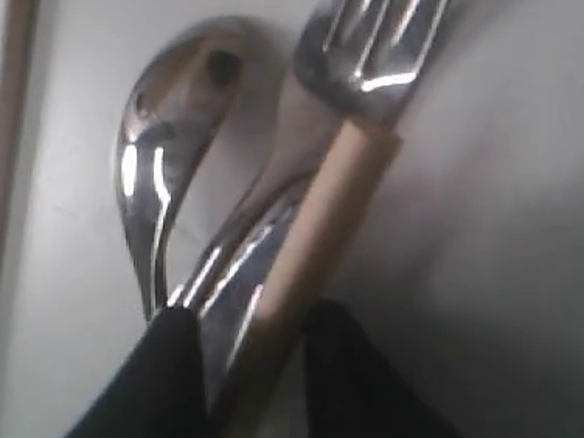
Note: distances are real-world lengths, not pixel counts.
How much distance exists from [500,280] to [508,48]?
0.037m

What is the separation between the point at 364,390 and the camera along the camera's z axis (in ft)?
0.328

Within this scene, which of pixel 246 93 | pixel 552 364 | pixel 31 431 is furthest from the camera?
pixel 31 431

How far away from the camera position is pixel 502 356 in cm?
12.2

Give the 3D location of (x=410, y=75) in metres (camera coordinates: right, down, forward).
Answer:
(0.020, -0.025, 0.134)

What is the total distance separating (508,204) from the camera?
12.4cm

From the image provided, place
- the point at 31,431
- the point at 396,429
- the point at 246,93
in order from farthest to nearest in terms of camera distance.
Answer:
the point at 31,431 > the point at 246,93 > the point at 396,429

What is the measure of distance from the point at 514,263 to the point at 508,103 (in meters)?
0.026

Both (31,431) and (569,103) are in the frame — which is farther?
(31,431)

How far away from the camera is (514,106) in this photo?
12.5 centimetres

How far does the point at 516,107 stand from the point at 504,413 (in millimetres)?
48

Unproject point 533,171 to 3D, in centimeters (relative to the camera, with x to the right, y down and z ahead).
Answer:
(3.8, -0.7, 12.3)

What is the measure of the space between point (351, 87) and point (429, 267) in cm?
3.5

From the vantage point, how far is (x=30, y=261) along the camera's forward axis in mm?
191

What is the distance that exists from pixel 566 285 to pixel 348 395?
4.1 cm

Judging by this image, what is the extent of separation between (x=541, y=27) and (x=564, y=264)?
3.8cm

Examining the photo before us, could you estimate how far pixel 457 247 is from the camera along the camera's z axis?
0.128 metres

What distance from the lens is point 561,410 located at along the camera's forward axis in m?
0.117

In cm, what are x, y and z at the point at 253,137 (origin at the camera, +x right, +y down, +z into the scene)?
(-0.7, -1.6, 14.7)

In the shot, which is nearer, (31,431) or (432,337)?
(432,337)

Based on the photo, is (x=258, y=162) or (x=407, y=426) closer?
(x=407, y=426)

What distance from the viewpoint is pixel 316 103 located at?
0.138 meters

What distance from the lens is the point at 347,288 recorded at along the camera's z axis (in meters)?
0.138
